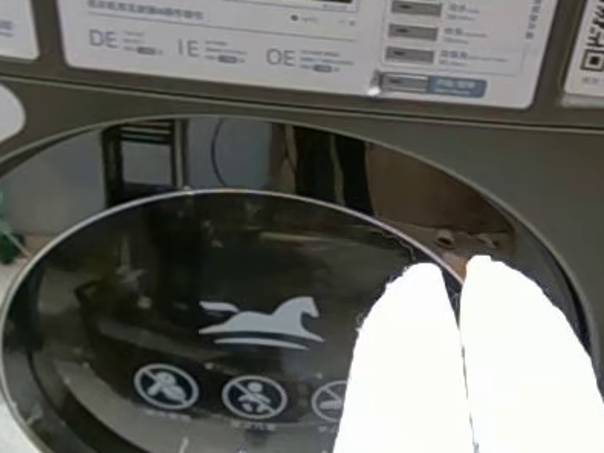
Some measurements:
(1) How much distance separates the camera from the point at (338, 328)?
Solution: That's 78 cm.
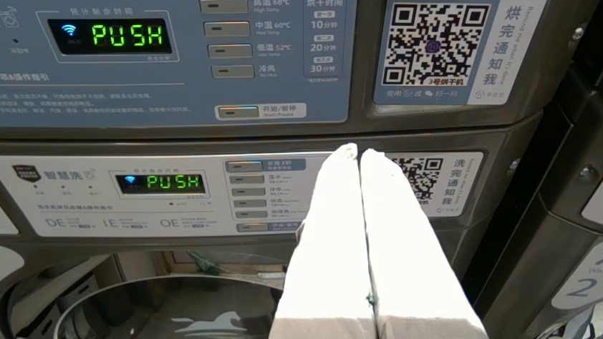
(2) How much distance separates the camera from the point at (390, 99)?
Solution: That's 34 cm.
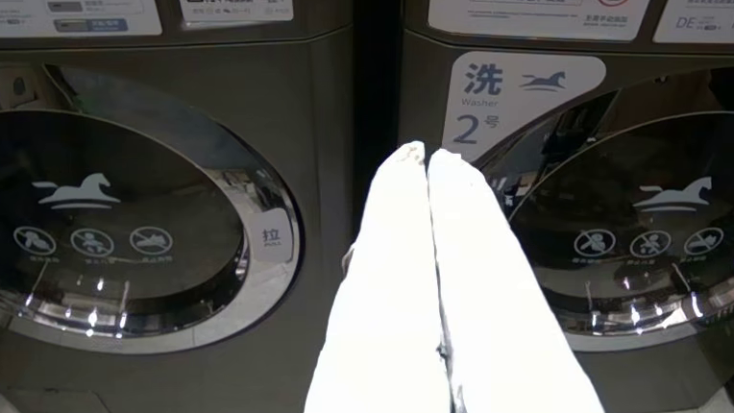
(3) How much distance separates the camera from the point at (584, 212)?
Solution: That's 79 cm.
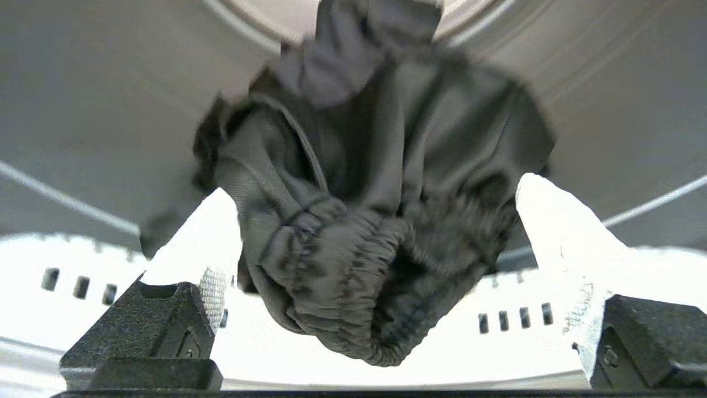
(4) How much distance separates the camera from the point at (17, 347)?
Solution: That's 13 cm.
